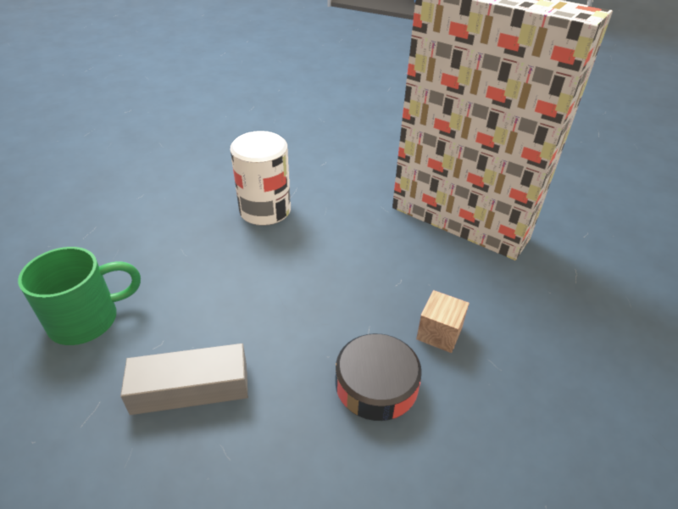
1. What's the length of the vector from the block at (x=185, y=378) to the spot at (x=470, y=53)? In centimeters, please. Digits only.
44.9
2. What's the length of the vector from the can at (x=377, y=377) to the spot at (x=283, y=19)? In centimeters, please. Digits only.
115.6
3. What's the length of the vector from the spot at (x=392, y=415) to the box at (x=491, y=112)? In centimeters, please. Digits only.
34.8
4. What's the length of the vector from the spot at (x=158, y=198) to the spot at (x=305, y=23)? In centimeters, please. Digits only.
80.9
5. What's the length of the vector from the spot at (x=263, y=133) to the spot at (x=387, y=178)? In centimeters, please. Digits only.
22.1
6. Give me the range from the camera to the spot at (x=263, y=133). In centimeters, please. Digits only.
67.7
